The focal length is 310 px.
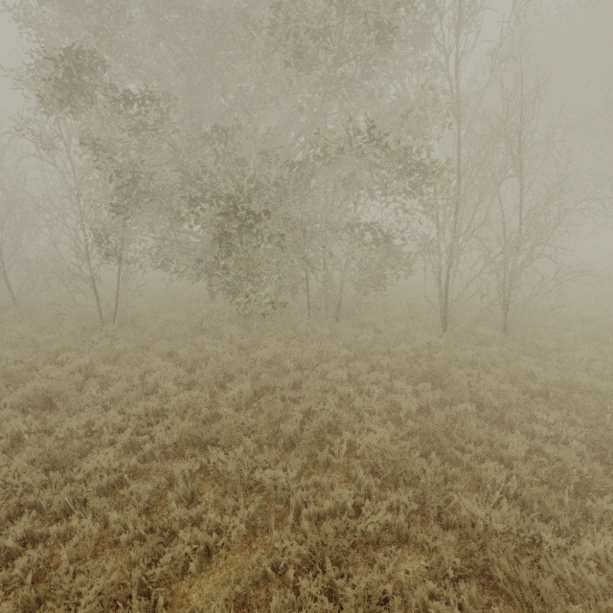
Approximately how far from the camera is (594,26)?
50.4 ft

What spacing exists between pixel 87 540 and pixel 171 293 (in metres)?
14.0

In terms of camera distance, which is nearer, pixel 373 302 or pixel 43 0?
pixel 43 0

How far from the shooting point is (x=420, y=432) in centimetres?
589

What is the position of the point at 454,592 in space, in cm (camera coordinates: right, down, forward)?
(160, 310, 332)

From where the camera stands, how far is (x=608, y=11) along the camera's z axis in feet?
49.0

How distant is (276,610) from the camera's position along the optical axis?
10.6 ft

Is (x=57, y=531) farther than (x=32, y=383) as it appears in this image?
No

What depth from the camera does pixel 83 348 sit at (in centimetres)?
970

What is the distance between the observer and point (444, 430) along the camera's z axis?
18.3 ft

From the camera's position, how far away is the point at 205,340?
392 inches

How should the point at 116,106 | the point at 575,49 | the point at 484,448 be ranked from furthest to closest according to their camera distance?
1. the point at 575,49
2. the point at 116,106
3. the point at 484,448

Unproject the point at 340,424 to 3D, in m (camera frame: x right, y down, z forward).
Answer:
(0.66, 2.31, 5.98)

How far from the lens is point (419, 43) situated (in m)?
8.88

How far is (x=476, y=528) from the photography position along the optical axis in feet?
13.3

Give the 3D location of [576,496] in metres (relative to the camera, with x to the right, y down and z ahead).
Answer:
(4.14, 2.92, 4.70)

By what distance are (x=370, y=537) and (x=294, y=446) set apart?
83.8 inches

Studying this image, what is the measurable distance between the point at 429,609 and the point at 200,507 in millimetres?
3062

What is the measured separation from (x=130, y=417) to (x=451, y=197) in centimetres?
1086

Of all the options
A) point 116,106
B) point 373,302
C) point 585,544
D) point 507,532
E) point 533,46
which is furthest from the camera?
point 533,46

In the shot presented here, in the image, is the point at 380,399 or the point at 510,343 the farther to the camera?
the point at 510,343

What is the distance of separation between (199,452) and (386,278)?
9.22 metres

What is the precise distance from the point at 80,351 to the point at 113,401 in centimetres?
353
